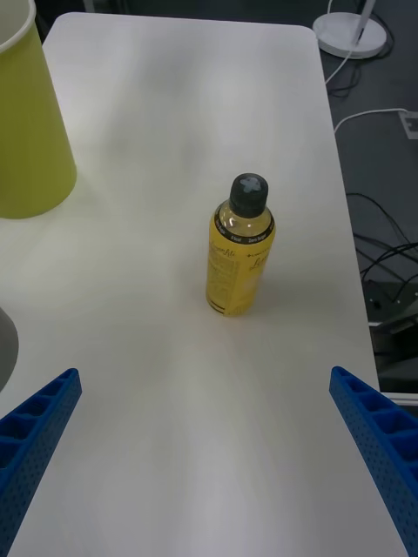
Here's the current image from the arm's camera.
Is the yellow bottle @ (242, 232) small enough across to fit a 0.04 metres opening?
no

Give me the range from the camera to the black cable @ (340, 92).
Around 1.919 metres.

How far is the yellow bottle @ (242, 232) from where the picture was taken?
About 0.298 metres from the camera.

